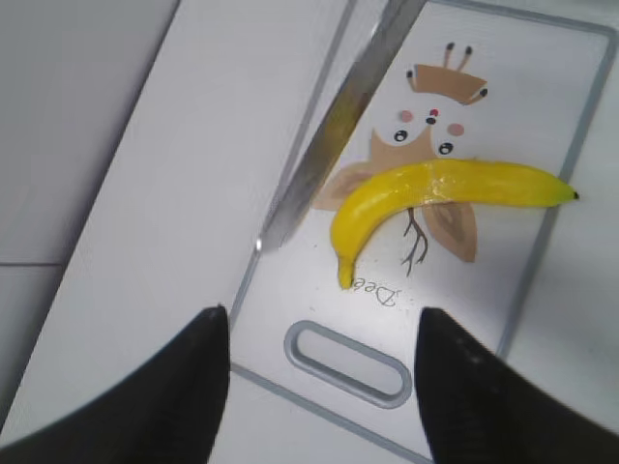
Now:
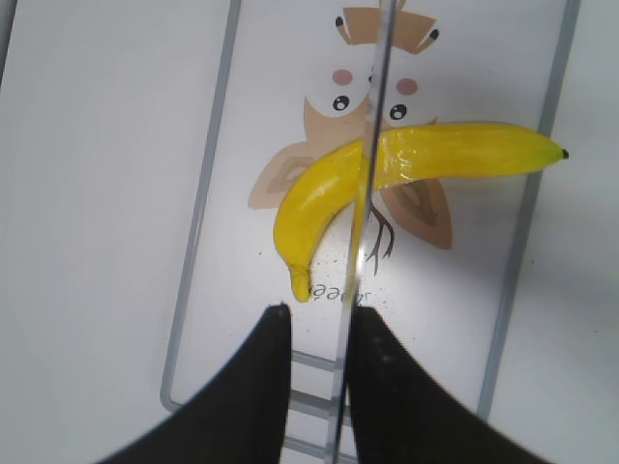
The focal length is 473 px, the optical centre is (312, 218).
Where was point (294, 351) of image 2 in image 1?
[331, 329]
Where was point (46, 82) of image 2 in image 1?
[176, 93]
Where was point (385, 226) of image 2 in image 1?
[421, 237]
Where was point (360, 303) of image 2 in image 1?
[392, 297]
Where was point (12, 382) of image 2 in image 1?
[100, 321]
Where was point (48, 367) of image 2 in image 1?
[132, 314]
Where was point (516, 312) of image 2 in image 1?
[524, 326]
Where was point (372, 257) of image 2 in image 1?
[407, 262]
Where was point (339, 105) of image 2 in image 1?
[399, 137]
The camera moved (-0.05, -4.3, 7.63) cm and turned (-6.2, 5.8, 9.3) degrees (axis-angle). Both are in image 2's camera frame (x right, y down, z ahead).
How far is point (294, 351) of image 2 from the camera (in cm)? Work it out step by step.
Same point in image 1: (331, 329)
Lens distortion: small
Without the rotation = (331, 329) rotated by (6.2, -5.8, -9.3) degrees = (297, 276)
Disparity in y = 276 − 351 = -75 px
Pixels from centre = 276 − 218 = 58 px
Depth = (focal length × move down − pixels from centre × move ahead) ÷ disparity = (473 × (-4.3) − 58 × 7.63) ÷ (-75) = (-2033.9 − 442.54) ÷ (-75) = -2476.44 ÷ (-75) = 33.0 cm
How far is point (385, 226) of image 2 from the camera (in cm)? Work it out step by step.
Same point in image 1: (421, 237)
Lens distortion: small
Without the rotation = (421, 237) rotated by (6.2, -5.8, -9.3) degrees = (369, 172)
Disparity in y = 172 − 226 = -54 px
Pixels from centre = 172 − 218 = -46 px
Depth = (focal length × move down − pixels from centre × move ahead) ÷ disparity = (473 × (-4.3) − (-46) × 7.63) ÷ (-54) = (-2033.9 − (-350.98)) ÷ (-54) = -1682.92 ÷ (-54) = 31.2 cm
